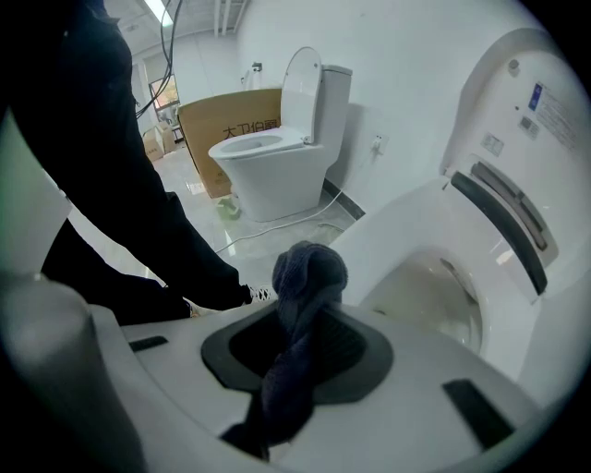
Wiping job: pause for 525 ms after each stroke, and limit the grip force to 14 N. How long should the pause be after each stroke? The pause should be 525 ms.
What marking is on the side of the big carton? It has dark Chinese characters printed on it.
Estimate depth: the dark blue cloth at column 306, row 272. 91 mm
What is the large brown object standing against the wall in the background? It is a cardboard box.
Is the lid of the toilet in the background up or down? The lid is up.
